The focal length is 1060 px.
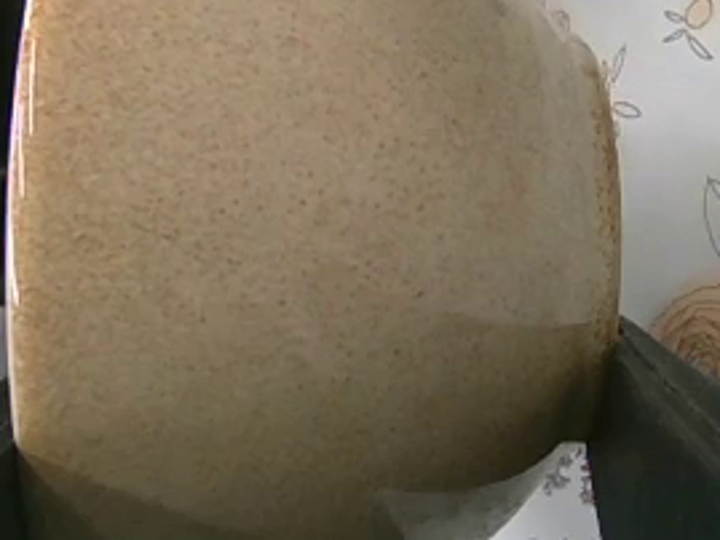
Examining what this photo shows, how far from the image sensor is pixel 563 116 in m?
0.123

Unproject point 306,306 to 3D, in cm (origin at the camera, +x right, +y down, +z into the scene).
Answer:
(-0.5, 0.3, 10.4)

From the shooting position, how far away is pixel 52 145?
3.82 inches

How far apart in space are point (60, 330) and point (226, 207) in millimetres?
19

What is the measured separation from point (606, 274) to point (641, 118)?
0.487ft

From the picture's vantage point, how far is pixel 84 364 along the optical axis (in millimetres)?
97

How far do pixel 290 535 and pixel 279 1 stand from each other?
0.055 metres

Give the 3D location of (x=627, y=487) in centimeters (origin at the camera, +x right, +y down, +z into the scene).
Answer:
(3.1, 2.5, 12.4)

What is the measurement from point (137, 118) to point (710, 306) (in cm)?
17.0

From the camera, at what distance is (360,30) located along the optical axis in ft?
0.355

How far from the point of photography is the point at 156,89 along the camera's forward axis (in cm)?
10.0

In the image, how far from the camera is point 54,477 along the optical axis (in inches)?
3.93

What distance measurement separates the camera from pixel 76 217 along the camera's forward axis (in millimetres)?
97

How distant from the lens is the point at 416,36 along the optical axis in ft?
0.364

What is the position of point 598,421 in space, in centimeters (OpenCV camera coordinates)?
(3.1, 1.9, 13.7)

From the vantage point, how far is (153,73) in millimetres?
101
